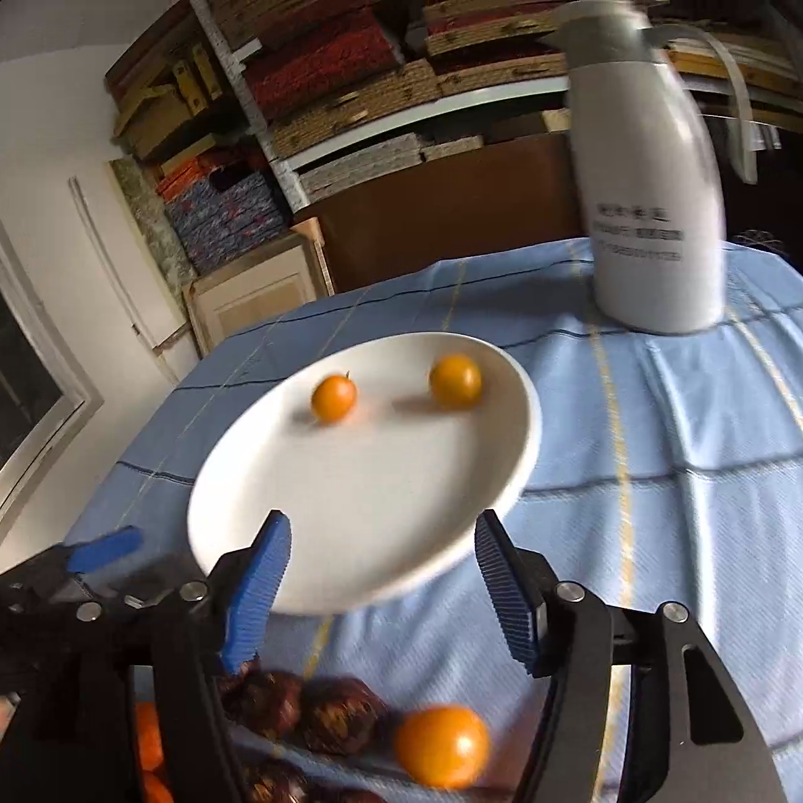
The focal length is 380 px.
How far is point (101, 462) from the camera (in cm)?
105.5
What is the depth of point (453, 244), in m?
1.01
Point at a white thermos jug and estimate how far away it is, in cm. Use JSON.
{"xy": [644, 157], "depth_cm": 18.1}
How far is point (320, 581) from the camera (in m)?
0.20
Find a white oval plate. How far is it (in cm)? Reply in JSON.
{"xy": [383, 495], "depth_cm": 24.5}
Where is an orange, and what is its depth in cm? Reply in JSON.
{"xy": [455, 375], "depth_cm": 26.7}
